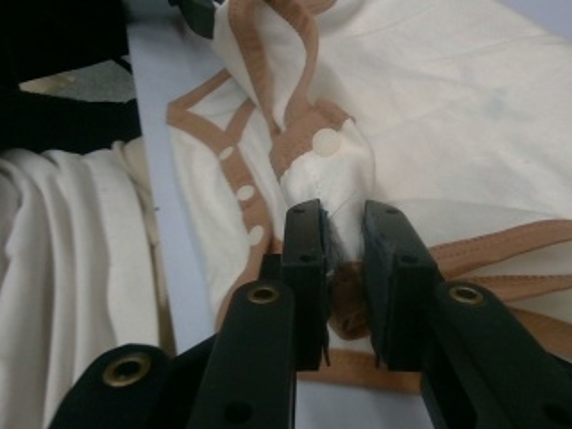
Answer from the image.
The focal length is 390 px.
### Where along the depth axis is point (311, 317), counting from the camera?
7.5cm or so.

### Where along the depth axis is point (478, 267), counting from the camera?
11.5cm or so.

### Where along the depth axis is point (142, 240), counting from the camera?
22.4cm or so.

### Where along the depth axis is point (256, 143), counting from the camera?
20.4cm or so.

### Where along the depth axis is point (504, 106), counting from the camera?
19.0cm or so.

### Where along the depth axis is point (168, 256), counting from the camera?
17.3cm or so.

